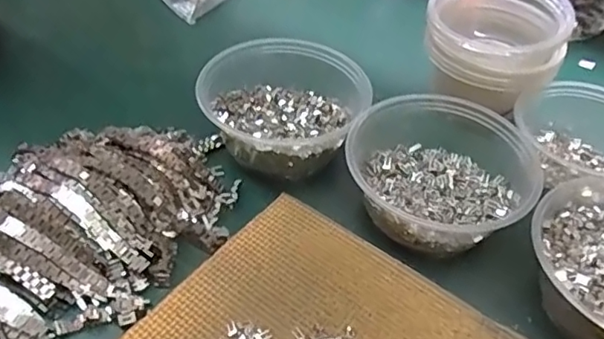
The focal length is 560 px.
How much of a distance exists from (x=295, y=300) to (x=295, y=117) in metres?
0.183

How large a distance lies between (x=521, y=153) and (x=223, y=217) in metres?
0.223

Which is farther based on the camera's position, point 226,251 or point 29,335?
point 226,251

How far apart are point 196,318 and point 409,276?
146 millimetres

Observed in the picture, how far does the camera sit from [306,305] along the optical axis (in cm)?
36.6

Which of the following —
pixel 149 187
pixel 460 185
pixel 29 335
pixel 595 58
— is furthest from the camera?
pixel 595 58

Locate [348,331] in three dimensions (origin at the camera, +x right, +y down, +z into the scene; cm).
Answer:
(2.9, 10.2, 35.4)

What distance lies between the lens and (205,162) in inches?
17.99

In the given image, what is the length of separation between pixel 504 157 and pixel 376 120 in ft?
0.348

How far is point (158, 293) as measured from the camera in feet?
1.238

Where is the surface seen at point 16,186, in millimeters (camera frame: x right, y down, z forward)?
(-201, 12, 397)

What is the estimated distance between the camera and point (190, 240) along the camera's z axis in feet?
1.323

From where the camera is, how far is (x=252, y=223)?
0.415 meters

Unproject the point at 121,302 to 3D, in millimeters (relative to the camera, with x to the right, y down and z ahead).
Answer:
(-116, 86, 361)

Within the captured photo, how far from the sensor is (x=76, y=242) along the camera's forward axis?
365 millimetres

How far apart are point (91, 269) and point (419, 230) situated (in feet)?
0.717

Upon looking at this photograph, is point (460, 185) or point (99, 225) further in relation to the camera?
point (460, 185)

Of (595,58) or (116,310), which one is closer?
(116,310)

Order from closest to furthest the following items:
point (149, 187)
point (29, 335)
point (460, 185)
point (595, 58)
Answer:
point (29, 335), point (149, 187), point (460, 185), point (595, 58)

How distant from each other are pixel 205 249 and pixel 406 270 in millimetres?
142

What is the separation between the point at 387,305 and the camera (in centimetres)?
37.1

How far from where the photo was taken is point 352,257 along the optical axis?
1.297ft

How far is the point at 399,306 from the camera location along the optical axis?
371 millimetres
